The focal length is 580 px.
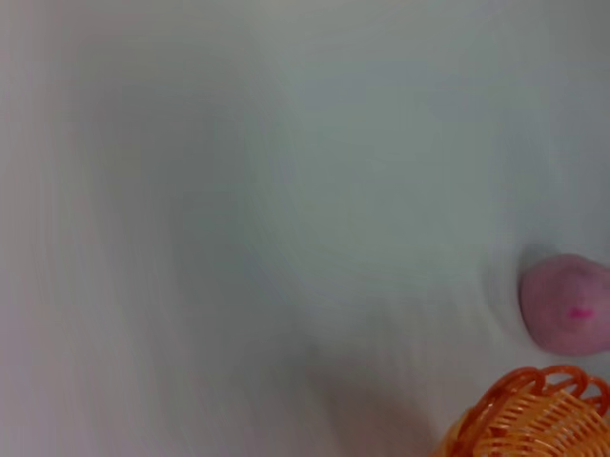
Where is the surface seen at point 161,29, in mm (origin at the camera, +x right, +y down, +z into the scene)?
(-58, -86, 248)

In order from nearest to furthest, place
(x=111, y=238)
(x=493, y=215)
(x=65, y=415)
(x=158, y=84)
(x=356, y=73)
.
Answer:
(x=65, y=415)
(x=111, y=238)
(x=158, y=84)
(x=356, y=73)
(x=493, y=215)

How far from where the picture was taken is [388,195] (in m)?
0.309

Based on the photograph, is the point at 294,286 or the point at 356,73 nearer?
the point at 294,286

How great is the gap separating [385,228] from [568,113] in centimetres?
27.1

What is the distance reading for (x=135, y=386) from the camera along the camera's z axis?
0.648ft

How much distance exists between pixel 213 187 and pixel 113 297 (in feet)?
0.209

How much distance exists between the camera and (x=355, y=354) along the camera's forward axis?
0.863ft

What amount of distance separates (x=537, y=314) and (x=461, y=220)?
69 millimetres

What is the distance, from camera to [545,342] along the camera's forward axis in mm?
341

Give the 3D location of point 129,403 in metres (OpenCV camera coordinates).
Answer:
(-0.056, 0.057, 0.194)

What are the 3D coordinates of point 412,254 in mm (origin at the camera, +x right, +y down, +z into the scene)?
(60, 12, 308)

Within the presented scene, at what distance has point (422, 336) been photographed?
0.969 feet

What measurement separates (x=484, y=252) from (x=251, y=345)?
0.592 feet

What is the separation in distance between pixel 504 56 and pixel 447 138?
4.87 inches

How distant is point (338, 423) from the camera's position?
0.809 ft

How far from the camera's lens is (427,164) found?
33.9cm

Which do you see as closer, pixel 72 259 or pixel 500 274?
pixel 72 259

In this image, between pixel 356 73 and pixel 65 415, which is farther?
pixel 356 73

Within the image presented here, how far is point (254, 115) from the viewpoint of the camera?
0.265m

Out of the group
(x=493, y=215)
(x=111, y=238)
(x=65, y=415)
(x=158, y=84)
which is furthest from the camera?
(x=493, y=215)

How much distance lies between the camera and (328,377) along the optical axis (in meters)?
0.250

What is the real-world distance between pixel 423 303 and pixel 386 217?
1.92 inches
